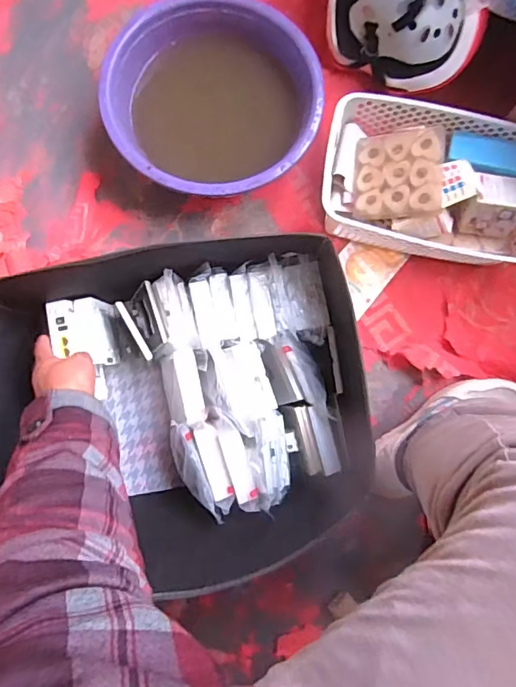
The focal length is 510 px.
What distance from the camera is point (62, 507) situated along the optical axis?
0.362 meters

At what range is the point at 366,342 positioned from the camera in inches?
28.93

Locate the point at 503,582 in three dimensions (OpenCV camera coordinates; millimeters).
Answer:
(129, 124, 273)

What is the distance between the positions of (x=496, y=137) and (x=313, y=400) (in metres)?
0.446

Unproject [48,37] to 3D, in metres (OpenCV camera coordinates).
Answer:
(-0.331, -0.486, 0.768)

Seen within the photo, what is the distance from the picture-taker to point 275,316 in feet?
2.086

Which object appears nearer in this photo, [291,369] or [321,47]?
[291,369]

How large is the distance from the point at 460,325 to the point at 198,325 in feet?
1.259

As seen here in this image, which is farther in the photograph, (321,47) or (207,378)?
(321,47)

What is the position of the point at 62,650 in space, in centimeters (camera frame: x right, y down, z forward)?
(-8.3, 12.9, 22.6)

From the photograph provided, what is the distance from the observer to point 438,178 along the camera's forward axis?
65.3 centimetres

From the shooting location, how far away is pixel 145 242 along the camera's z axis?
0.753 metres

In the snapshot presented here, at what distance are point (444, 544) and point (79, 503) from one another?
0.249 meters

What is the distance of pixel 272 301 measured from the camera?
2.080ft

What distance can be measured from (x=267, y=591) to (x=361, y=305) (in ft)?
1.344

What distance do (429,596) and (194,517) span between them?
425 millimetres

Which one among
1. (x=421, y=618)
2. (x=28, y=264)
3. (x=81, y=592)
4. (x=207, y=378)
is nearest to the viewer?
(x=81, y=592)

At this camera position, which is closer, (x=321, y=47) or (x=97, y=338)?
(x=97, y=338)

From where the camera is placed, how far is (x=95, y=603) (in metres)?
0.265

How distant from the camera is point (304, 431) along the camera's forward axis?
2.105 feet

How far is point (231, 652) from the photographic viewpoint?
28.31 inches

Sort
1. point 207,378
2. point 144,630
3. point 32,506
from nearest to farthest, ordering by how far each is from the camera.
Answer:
1. point 144,630
2. point 32,506
3. point 207,378

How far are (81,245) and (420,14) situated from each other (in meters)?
0.620
